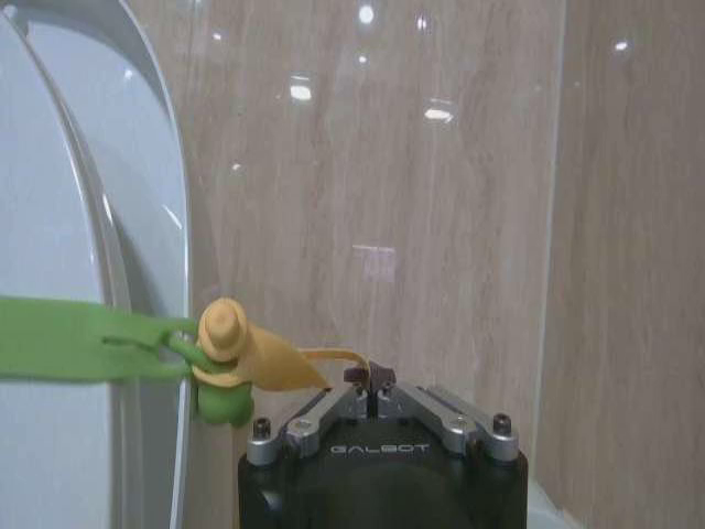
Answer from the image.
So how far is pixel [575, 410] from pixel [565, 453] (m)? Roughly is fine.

0.04 m

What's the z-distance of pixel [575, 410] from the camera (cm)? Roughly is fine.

38 cm

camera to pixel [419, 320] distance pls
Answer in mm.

463 mm

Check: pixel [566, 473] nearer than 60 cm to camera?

yes

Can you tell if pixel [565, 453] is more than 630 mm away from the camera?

no

